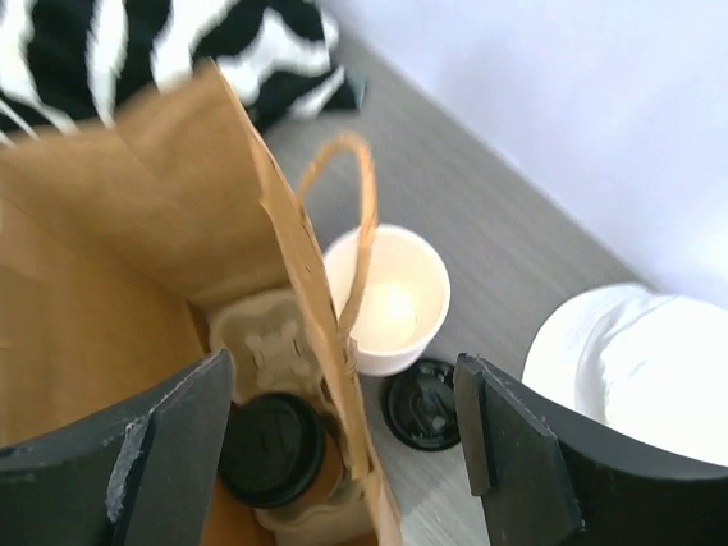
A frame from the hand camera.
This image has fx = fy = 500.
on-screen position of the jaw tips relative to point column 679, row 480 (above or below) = above
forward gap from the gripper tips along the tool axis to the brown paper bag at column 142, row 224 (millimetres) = 168
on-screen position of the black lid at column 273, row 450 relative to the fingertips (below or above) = below
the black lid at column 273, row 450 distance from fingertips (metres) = 0.247
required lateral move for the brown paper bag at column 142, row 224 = left
